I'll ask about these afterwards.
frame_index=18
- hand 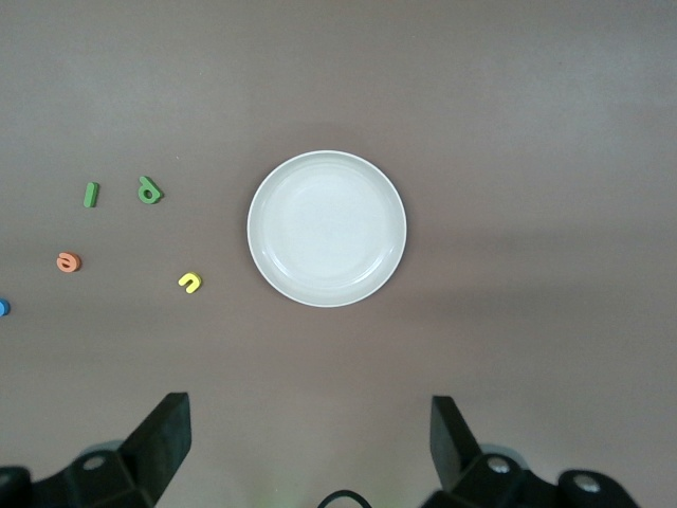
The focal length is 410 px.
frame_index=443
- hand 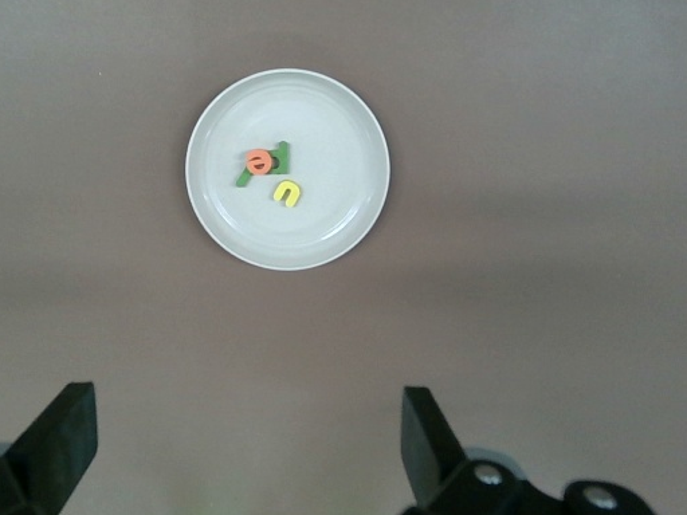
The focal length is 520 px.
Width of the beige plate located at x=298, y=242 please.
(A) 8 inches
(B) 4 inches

(A) 8 inches

